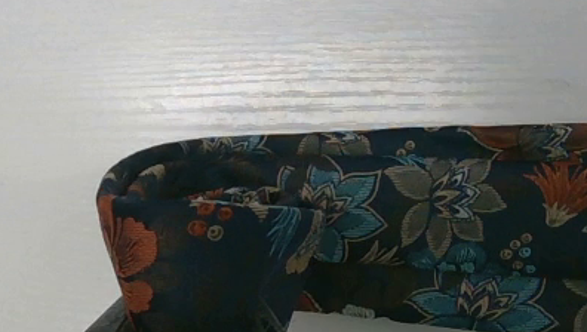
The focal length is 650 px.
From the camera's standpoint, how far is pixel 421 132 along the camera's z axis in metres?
0.198

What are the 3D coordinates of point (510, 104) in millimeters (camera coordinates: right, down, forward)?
(63, -17, 200)

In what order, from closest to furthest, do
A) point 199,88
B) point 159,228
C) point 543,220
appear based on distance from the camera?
1. point 159,228
2. point 543,220
3. point 199,88

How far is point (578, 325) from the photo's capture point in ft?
0.624

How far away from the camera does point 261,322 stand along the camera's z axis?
0.117 m

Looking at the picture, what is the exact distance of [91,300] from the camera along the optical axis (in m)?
0.218

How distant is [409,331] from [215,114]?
0.305 feet

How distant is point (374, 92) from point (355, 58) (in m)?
0.012

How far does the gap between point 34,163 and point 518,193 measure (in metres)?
0.158

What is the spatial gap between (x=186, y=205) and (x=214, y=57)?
107mm

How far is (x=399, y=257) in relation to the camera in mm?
192

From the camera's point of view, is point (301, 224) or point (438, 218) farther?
point (438, 218)

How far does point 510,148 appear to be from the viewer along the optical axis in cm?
19.4

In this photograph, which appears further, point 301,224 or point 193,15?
point 193,15

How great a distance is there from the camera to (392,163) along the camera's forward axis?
194mm

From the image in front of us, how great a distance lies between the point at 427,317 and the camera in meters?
0.195

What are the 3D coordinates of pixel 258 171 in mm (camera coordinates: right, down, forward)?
(-11, 2, 196)

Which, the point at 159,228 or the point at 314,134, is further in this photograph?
the point at 314,134

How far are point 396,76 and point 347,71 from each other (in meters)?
0.015

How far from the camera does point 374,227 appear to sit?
191 millimetres

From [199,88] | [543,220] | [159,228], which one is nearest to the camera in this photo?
[159,228]

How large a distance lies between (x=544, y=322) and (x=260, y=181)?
9.2cm

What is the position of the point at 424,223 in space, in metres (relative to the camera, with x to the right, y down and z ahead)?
(0.037, 0.017, 0.190)
